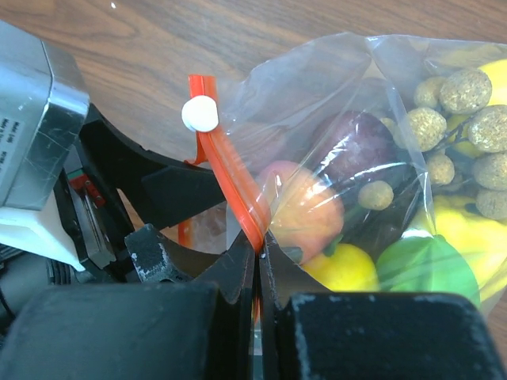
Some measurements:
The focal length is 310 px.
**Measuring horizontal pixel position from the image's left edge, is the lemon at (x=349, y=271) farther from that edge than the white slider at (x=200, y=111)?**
yes

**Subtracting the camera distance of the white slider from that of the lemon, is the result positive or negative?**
positive

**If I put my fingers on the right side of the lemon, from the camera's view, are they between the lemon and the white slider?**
no

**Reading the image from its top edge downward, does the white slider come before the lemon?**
yes

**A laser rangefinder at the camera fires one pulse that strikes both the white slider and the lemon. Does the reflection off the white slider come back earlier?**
yes

